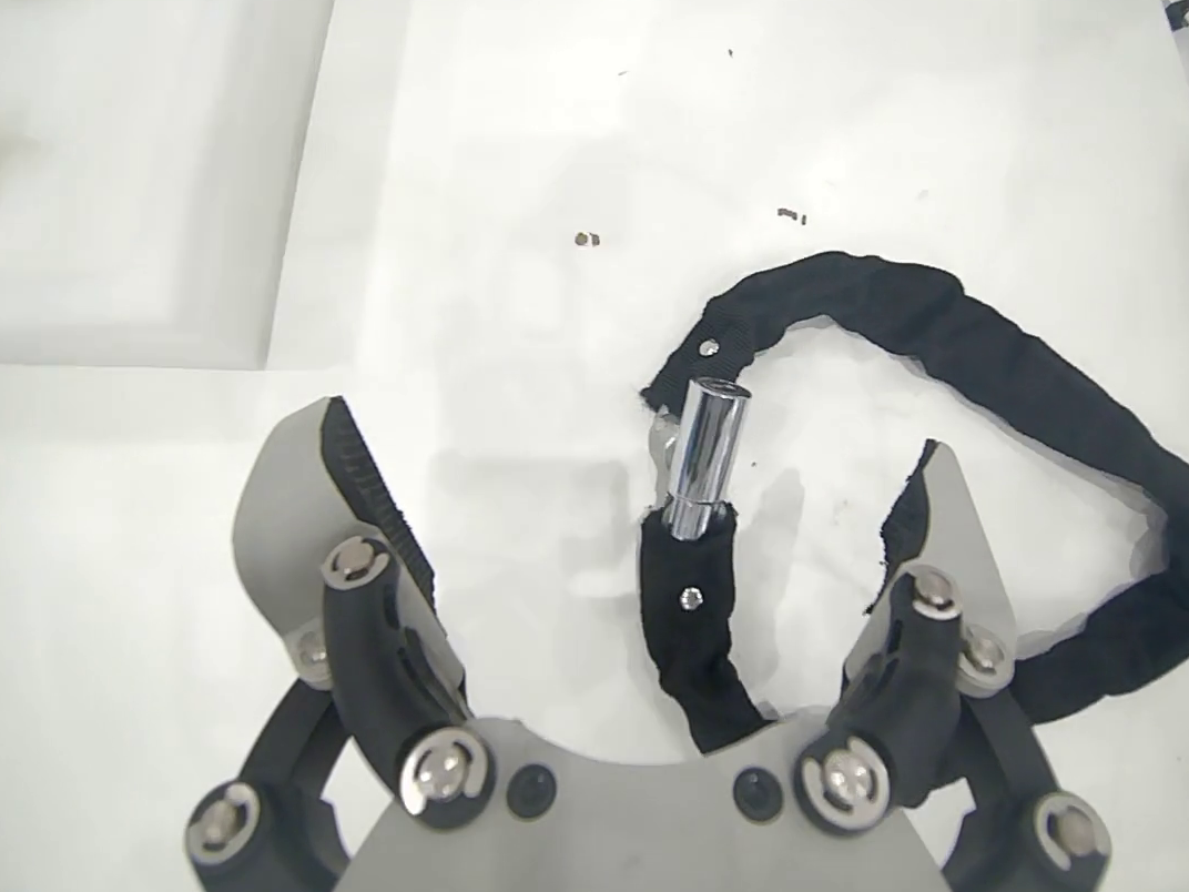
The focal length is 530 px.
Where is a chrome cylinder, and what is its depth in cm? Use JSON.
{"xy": [702, 459], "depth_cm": 15.5}
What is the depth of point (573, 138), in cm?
21.1
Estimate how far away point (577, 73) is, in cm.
21.6
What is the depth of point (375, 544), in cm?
8.7
